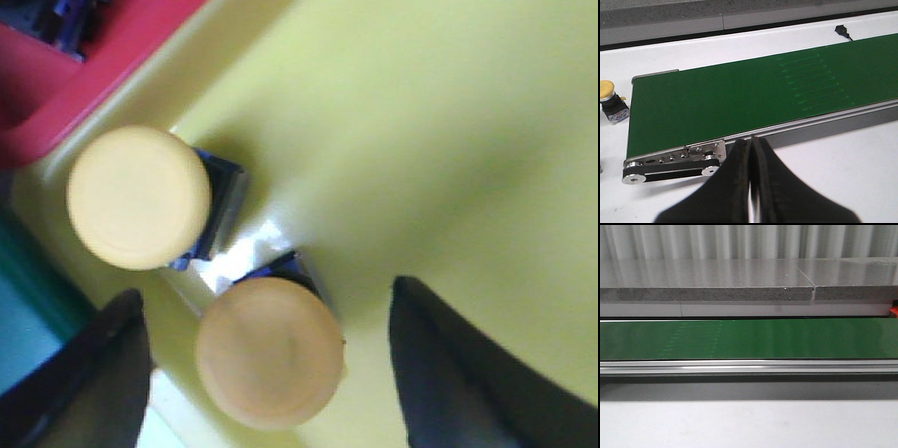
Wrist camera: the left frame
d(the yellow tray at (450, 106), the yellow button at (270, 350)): 119 mm
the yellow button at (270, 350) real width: 36 mm
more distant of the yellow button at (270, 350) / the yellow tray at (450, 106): the yellow tray
